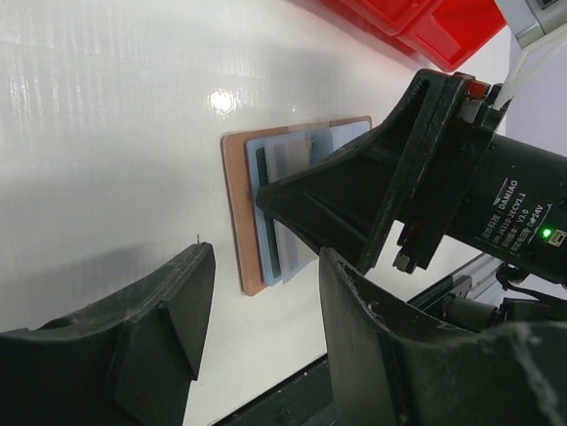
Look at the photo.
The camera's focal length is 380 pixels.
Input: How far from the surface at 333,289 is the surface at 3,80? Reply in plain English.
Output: Measured in 3D, the distance from the surface at 3,80 to the surface at 333,289 is 0.149m.
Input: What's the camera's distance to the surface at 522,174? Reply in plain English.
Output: Along the camera's viewing axis, the surface at 522,174 is 0.169m out.
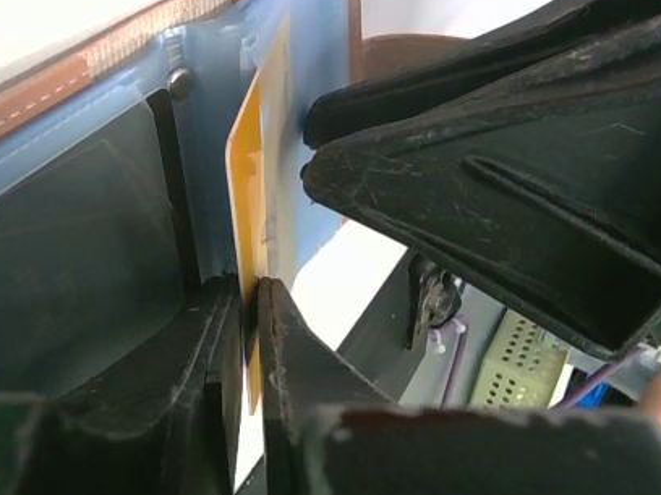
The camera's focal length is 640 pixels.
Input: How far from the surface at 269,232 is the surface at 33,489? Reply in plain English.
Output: Measured in 3D, the distance from the surface at 33,489 to the surface at 269,232 is 0.127m.
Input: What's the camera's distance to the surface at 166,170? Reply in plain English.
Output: Along the camera's viewing axis, the surface at 166,170 is 0.126m out.
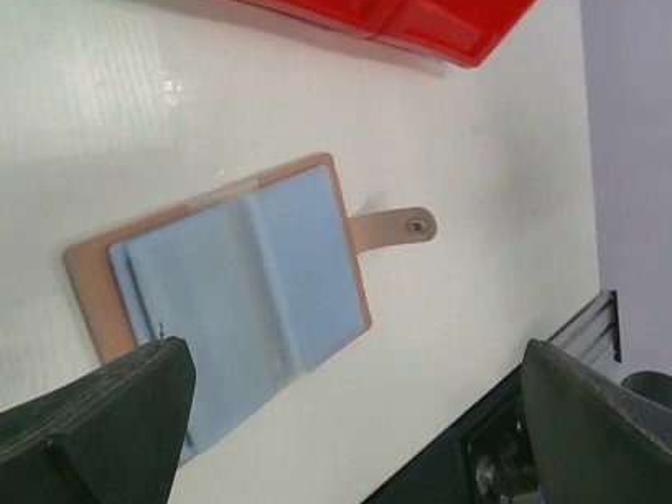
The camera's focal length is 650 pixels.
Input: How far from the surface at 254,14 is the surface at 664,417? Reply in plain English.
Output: Measured in 3D, the distance from the surface at 664,417 to the surface at 254,14 is 0.278m.
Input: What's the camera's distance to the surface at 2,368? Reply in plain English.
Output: Along the camera's viewing axis, the surface at 2,368 is 0.222m out.
